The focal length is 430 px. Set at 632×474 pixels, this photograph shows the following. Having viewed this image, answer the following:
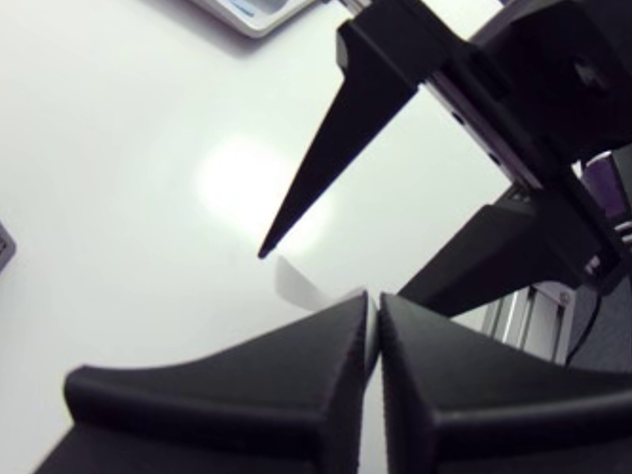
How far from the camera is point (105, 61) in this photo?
1.168 feet

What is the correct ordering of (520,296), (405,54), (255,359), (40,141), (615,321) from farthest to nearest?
1. (615,321)
2. (520,296)
3. (40,141)
4. (405,54)
5. (255,359)

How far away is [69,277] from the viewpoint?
10.99 inches

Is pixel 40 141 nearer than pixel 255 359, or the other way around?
pixel 255 359

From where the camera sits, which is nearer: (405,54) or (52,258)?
(405,54)

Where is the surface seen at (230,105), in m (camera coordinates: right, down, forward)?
(-0.082, -0.120, 0.381)

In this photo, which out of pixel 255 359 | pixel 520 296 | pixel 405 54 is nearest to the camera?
pixel 255 359

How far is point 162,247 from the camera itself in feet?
1.023

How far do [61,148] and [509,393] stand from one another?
0.369 meters

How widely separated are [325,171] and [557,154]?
0.250 ft

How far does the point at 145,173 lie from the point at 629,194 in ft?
1.332

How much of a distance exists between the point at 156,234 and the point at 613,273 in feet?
0.970

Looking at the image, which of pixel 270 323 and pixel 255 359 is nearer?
pixel 255 359

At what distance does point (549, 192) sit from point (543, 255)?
2.2cm

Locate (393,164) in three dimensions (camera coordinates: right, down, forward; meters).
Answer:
(0.076, -0.072, 0.414)

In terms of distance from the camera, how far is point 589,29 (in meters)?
0.072

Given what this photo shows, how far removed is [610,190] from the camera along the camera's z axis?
309 mm

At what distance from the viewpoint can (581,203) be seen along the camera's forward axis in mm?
129

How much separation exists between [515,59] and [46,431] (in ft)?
1.096

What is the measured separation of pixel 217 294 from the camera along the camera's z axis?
1.021 ft

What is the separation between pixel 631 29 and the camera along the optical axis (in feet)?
0.217

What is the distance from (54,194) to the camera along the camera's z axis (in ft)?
0.972

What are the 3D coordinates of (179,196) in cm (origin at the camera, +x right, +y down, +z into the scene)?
(-11.0, -3.1, 33.1)
